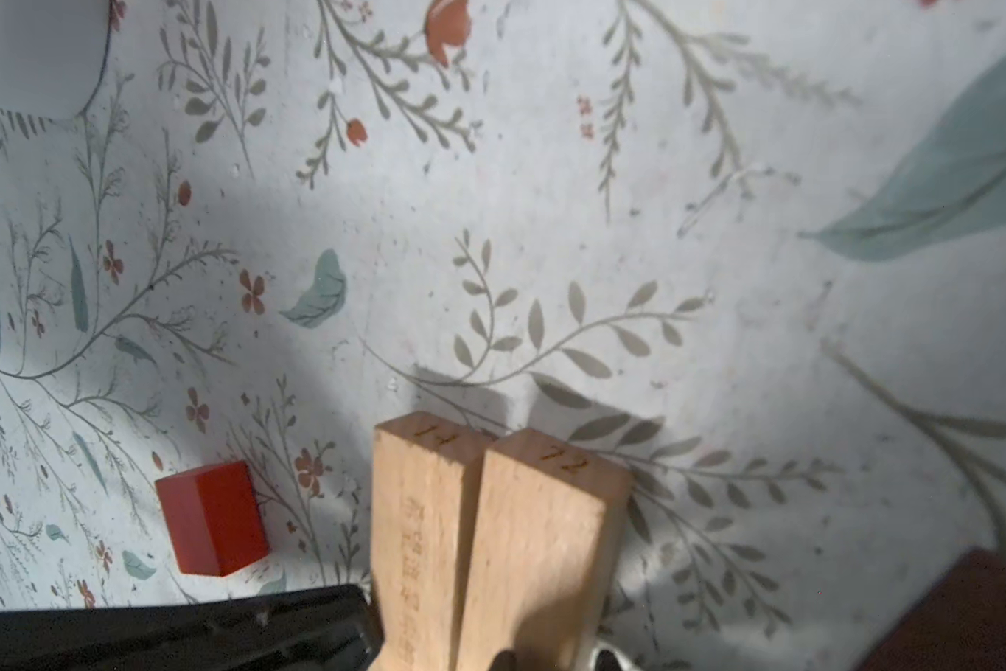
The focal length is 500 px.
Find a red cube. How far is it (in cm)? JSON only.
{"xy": [209, 499], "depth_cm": 14.8}
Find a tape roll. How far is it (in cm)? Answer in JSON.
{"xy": [8, 23], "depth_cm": 13.5}
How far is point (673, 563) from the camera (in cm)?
9.2
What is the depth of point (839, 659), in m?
0.081
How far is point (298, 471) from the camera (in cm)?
14.5
